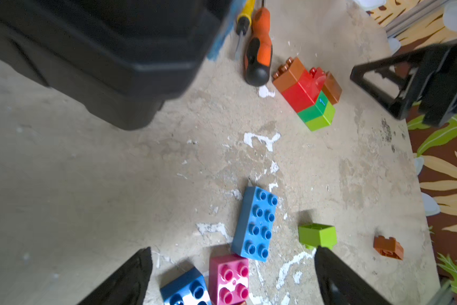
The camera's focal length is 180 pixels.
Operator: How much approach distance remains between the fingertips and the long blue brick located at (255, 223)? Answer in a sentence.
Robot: The along-axis distance from the fingertips to the long blue brick located at (255, 223) works out to 6.9 cm.
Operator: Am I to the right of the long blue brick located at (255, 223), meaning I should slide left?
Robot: No.
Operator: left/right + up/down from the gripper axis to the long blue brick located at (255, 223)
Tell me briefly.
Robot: Shift 2.0 cm to the right and 4.8 cm down.
